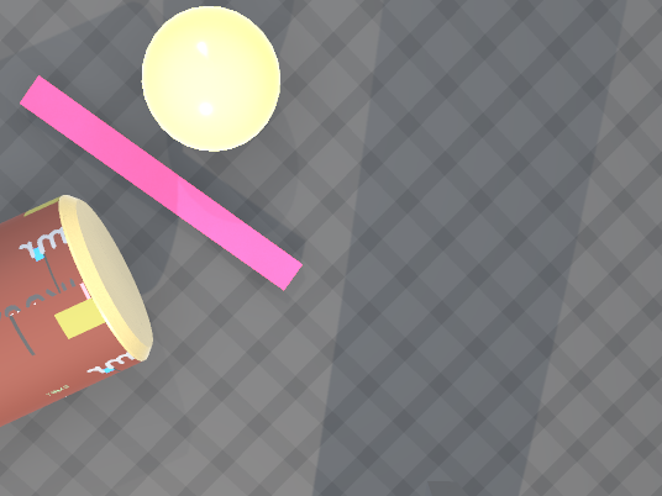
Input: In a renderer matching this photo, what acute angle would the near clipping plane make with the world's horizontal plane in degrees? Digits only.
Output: 9
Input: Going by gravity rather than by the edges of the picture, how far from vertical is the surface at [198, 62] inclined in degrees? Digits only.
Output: 81
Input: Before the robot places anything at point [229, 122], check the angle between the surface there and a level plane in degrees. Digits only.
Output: 49
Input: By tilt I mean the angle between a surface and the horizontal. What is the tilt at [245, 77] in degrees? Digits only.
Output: 29
